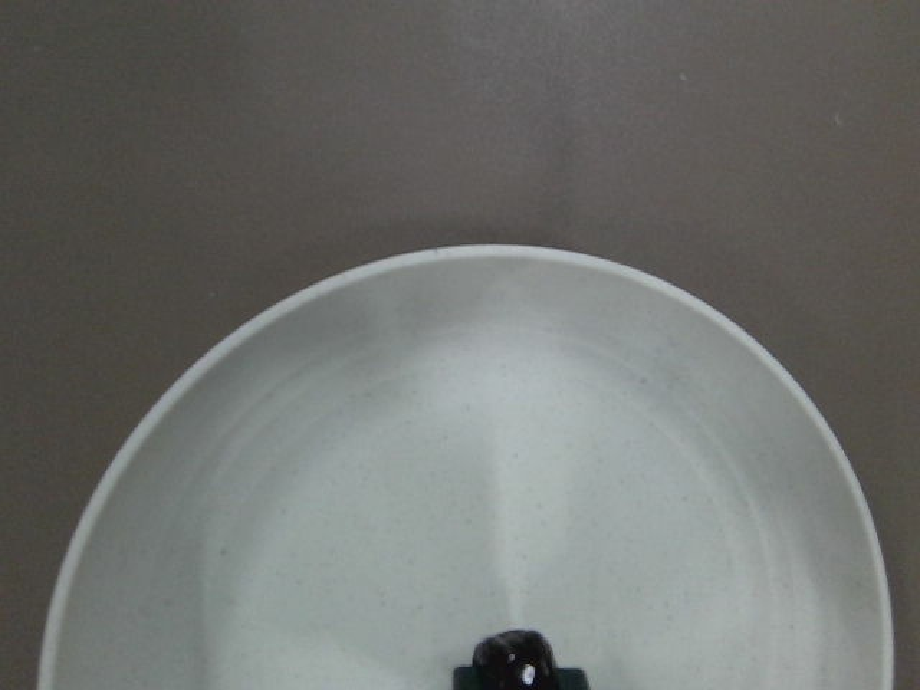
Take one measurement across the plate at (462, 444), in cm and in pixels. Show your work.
True span ≈ 17.7 cm
Edge pixels: (109, 467), (850, 467)
Span in the image = 850 − 109 = 741 px
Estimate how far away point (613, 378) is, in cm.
18.2
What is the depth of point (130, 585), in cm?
14.9
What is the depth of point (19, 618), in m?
0.16
